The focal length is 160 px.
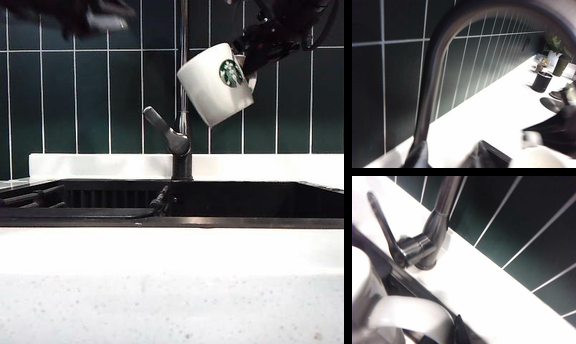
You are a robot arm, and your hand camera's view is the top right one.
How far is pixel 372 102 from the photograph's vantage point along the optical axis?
0.253 m

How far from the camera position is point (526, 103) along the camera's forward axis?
79.2 centimetres

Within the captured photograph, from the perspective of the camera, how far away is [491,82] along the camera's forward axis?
2.602 ft

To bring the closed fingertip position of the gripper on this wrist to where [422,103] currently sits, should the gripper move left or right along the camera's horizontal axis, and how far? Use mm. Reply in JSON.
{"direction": "left", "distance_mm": 56}

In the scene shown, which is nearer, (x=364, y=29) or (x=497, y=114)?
(x=364, y=29)

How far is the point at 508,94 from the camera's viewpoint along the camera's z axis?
0.838 meters

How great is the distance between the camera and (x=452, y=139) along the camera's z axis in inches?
19.31

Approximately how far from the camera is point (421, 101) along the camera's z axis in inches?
9.12

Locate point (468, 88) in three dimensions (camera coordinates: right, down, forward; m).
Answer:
(0.008, 0.016, 0.585)

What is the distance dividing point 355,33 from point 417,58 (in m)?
0.114

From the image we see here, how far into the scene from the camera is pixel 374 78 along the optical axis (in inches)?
9.36

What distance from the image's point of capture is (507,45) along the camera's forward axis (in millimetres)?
737

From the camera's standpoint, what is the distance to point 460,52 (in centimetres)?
42.4

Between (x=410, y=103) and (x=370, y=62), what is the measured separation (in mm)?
135

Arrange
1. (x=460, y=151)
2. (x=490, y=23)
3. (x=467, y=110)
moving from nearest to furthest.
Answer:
(x=460, y=151) < (x=490, y=23) < (x=467, y=110)

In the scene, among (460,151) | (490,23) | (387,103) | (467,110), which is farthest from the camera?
(467,110)

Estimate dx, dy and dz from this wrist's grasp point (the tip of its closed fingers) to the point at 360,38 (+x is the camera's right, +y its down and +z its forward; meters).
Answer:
(-0.123, -0.095, 0.104)

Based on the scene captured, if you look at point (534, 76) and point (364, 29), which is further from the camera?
point (534, 76)

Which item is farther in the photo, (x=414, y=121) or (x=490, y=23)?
(x=490, y=23)

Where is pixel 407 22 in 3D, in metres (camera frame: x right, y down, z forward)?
(-0.092, -0.095, 0.246)

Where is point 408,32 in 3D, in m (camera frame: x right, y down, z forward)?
(-0.093, -0.084, 0.255)

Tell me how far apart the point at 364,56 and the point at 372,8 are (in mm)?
63

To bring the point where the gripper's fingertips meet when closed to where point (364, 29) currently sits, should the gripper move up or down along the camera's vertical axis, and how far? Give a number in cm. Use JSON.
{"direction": "up", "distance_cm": 10.6}

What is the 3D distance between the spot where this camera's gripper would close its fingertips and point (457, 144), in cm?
40.6

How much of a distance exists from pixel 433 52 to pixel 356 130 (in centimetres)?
18.1

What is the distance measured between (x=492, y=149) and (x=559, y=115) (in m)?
0.257

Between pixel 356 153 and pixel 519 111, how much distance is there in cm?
60.9
